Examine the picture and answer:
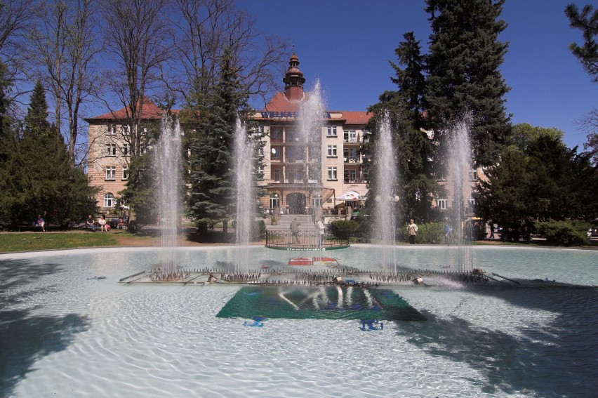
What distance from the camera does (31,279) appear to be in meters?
11.4

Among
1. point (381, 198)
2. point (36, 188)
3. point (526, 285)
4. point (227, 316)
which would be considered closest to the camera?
point (227, 316)

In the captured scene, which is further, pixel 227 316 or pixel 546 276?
pixel 546 276

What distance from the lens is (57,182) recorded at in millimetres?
27562

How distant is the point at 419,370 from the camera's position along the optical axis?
16.9 ft

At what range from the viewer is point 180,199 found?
87.4ft

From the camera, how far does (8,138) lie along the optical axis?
99.6ft

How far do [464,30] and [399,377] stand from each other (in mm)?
31481

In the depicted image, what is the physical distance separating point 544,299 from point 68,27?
37673mm

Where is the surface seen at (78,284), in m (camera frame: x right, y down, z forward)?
(-6.18, 2.40, 10.62)

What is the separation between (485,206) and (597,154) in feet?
59.3

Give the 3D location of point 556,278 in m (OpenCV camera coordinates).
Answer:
(7.96, 2.45, 11.71)

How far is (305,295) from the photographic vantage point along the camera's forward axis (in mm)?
9430

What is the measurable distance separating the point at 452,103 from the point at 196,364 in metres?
28.7

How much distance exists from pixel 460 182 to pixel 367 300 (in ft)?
30.4

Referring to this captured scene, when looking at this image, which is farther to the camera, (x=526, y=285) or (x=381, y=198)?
(x=381, y=198)

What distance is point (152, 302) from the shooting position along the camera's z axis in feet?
28.4

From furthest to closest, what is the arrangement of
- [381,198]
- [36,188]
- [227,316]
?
1. [36,188]
2. [381,198]
3. [227,316]

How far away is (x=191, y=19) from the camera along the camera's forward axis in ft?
107

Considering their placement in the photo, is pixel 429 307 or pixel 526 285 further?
pixel 526 285

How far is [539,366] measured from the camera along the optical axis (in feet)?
17.2

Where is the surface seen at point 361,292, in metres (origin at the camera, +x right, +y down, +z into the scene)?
(1.60, 2.40, 9.75)

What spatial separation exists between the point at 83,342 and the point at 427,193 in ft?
80.8
